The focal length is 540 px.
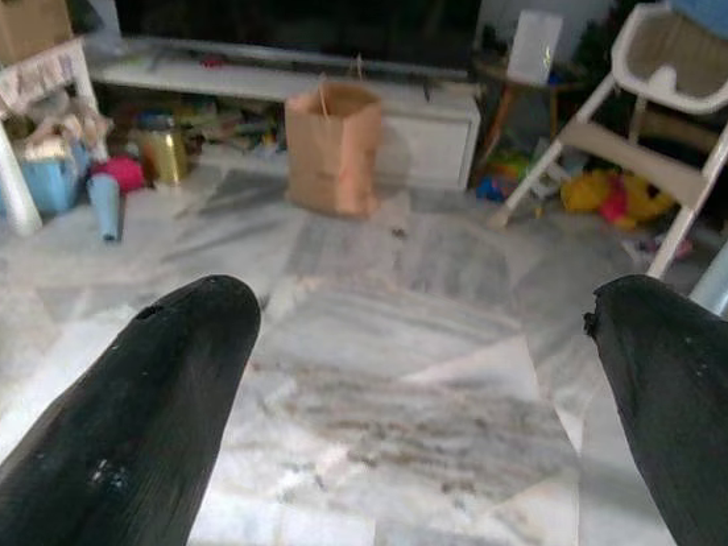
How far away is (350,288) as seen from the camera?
1366 mm

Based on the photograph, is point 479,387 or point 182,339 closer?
point 182,339

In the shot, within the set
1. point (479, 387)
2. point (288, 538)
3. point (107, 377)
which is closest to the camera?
point (107, 377)

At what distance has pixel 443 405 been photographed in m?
1.083

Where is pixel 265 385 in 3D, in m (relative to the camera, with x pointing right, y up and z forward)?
(-0.196, -0.226, 1.091)

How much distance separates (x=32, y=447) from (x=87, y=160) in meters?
1.766

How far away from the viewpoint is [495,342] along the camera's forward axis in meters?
1.245

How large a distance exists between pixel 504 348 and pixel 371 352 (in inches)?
12.22

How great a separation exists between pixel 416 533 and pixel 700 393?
90.5 centimetres

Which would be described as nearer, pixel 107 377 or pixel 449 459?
pixel 107 377

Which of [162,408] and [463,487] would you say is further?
[463,487]

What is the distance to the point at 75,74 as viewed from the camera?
1568 mm

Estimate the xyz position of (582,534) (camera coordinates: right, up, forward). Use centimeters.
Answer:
(36.6, -43.8, 89.3)

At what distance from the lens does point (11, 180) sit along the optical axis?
1.365 metres

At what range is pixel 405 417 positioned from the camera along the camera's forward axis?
105.5 cm

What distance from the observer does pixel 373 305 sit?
1.316m

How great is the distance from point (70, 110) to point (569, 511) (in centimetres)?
161.1

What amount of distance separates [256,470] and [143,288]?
0.588m

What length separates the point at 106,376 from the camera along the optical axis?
0.212 feet

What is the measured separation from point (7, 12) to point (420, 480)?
4.642 feet

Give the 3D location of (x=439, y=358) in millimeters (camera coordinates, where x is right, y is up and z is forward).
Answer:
(169, -188, 1192)

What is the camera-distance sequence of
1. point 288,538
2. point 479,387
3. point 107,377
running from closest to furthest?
point 107,377 → point 288,538 → point 479,387

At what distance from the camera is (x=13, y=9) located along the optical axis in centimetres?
132.0
